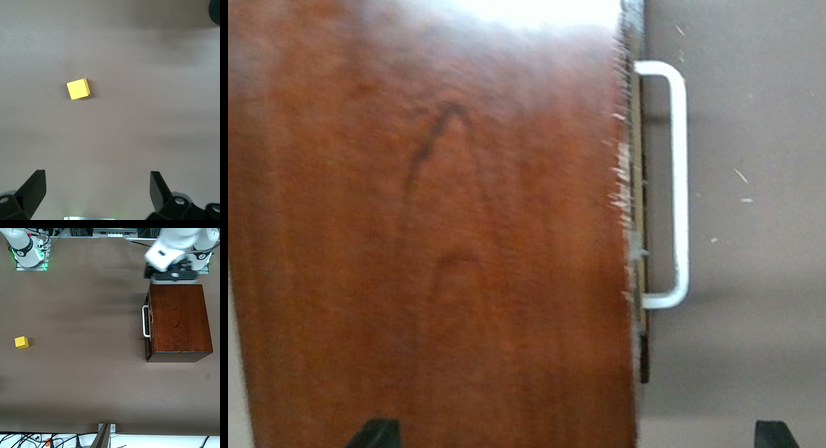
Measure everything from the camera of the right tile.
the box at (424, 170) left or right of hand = left
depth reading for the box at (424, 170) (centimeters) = 35.9
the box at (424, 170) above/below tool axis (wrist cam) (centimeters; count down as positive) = -6.7
